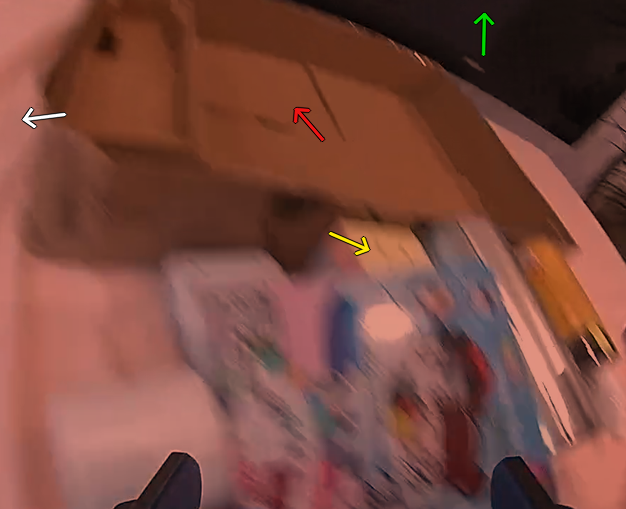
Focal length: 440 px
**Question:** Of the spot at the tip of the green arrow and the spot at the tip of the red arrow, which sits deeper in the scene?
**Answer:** the spot at the tip of the green arrow

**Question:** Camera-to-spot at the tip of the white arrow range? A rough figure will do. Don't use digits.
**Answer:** ten inches

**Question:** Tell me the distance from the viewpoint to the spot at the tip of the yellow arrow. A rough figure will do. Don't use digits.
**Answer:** eight inches

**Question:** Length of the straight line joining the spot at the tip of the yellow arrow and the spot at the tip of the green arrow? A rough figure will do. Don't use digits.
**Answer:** thirty-six inches

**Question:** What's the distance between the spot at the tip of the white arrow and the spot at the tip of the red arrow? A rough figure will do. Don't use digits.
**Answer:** nine inches

